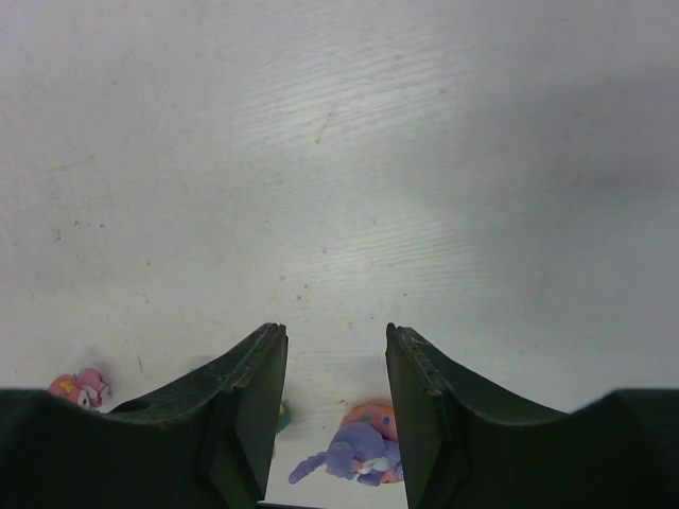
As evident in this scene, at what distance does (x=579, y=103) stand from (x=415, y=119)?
0.266ft

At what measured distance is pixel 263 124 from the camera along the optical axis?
0.841ft

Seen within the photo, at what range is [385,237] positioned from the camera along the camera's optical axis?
25.6cm

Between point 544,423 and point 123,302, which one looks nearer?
point 544,423

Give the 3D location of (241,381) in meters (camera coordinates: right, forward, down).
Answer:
(-0.020, 0.086, 0.026)

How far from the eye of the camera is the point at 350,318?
0.926ft

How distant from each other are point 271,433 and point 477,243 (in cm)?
17.3

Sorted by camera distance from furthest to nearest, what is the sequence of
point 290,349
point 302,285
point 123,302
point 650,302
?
point 123,302, point 290,349, point 302,285, point 650,302

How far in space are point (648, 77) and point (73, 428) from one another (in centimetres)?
25.1

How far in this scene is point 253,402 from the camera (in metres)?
0.09

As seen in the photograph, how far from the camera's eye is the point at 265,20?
9.30 inches

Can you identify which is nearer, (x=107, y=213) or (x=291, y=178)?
(x=291, y=178)

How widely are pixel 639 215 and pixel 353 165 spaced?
153 millimetres

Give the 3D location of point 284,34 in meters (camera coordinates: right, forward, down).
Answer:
(-0.030, 0.236, -0.124)

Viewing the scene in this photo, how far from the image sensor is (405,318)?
0.27 metres

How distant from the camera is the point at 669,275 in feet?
0.71

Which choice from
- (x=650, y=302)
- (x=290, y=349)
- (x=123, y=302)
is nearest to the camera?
(x=650, y=302)

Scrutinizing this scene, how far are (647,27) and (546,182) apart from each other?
7.9 centimetres

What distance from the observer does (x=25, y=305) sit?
37.9 centimetres

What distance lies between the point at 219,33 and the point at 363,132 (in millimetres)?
105

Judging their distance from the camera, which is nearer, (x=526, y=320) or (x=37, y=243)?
(x=526, y=320)

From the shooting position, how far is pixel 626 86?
0.646ft

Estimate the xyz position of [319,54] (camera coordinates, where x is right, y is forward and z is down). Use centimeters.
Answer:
(-1.0, 23.4, -11.2)
